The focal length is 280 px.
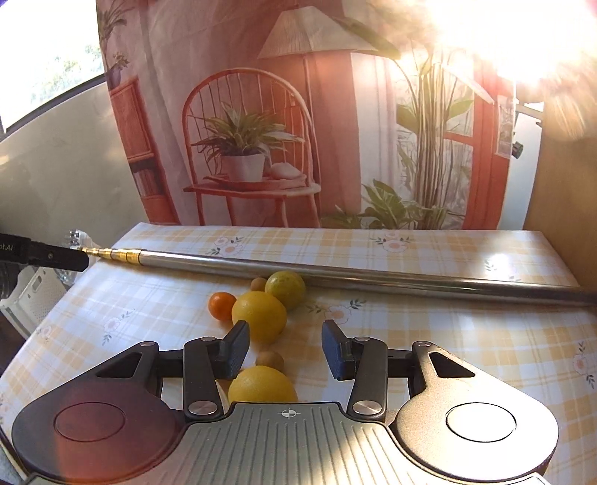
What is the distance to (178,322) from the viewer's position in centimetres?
34.2

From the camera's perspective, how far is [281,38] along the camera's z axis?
49.9cm

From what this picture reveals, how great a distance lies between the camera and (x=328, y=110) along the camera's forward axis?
1.935 feet

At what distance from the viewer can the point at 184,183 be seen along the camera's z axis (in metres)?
0.876

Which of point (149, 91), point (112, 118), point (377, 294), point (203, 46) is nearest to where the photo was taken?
point (377, 294)

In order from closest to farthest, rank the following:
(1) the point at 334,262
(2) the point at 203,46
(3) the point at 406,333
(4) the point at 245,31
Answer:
(3) the point at 406,333, (1) the point at 334,262, (4) the point at 245,31, (2) the point at 203,46

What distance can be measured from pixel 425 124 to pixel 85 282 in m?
0.800

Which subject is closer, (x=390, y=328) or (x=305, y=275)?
(x=390, y=328)

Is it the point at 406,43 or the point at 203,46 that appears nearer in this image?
the point at 406,43

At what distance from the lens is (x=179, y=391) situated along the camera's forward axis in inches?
9.91

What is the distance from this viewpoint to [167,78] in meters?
0.648

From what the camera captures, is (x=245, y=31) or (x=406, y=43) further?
(x=245, y=31)

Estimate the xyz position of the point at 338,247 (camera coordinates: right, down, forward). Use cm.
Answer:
(8.2, -2.3, 43.2)

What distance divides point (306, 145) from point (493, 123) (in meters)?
0.475

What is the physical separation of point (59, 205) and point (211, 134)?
0.942 metres

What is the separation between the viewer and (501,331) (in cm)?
24.3

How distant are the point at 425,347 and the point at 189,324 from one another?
310 millimetres

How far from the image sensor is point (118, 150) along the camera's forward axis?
1024 millimetres

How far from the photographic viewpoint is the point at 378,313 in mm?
309

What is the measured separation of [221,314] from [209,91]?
2.083 ft

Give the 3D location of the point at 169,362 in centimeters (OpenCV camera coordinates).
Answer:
(-4.0, 3.4, 8.5)

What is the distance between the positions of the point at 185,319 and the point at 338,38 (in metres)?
0.634

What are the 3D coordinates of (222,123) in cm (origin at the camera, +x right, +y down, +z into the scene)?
(-17.9, -38.6, 70.0)
